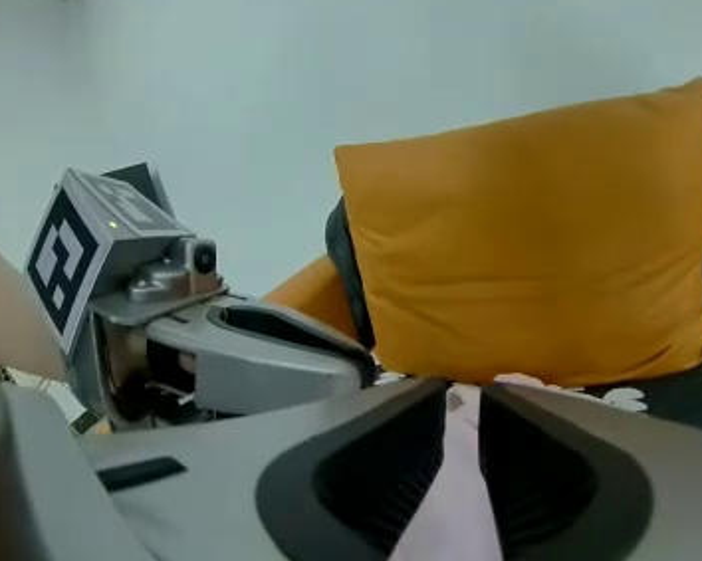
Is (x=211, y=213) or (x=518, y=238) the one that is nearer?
(x=518, y=238)

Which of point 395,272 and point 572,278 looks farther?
point 395,272

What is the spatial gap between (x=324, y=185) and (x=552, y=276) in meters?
0.600

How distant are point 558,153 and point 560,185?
0.033m

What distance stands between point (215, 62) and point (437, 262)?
0.972 meters

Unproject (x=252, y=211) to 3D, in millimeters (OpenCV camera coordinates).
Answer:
(-312, -206, 962)

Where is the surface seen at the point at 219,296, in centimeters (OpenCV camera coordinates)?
(-9.3, 1.2, 22.1)

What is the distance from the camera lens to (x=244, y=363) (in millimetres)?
148

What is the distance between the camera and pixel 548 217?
0.245 meters

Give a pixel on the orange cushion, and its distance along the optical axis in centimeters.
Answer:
[532, 236], 26.0 centimeters

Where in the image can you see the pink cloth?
[447,534]

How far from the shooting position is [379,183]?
0.376m

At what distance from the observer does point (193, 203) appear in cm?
118.7

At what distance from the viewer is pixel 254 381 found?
15.0cm

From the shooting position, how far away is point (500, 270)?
289mm

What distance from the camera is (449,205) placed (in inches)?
12.08

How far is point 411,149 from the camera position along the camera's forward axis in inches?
13.39

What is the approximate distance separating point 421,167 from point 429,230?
0.252 ft

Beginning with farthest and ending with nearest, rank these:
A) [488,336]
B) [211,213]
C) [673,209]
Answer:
[211,213]
[488,336]
[673,209]
